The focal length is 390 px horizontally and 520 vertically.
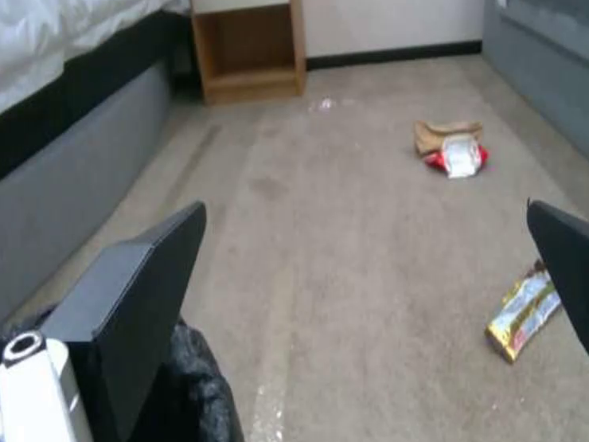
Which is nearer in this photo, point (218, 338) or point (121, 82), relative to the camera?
point (218, 338)

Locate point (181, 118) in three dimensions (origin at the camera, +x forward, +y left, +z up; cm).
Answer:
(155.0, 43.3, 30.0)

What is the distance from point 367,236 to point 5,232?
0.686 m

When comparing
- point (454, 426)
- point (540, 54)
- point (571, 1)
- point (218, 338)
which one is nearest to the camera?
point (454, 426)

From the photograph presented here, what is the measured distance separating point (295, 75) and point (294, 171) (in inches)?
22.71

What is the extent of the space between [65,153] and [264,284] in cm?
51.5

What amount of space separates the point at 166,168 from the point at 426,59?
1.229 m

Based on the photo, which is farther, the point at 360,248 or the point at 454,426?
the point at 360,248

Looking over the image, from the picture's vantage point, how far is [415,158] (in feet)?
3.479

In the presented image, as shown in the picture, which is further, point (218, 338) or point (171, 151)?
point (171, 151)

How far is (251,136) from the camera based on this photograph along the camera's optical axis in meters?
1.325

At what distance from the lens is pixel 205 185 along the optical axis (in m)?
1.102

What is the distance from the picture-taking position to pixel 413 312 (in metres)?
0.643

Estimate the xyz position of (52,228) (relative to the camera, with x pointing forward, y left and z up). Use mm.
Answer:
(867, 507, -10)

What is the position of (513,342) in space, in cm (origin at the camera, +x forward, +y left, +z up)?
(55.3, -32.6, -13.5)

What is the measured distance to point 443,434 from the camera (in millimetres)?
484

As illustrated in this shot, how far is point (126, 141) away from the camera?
114.0 centimetres

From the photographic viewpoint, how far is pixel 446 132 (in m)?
1.025

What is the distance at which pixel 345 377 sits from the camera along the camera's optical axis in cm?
57.2

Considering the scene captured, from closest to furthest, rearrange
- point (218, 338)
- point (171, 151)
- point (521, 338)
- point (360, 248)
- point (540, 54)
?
point (521, 338), point (218, 338), point (360, 248), point (540, 54), point (171, 151)

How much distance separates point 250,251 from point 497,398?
518mm

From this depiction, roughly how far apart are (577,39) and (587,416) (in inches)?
29.65

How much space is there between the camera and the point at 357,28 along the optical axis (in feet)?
5.824
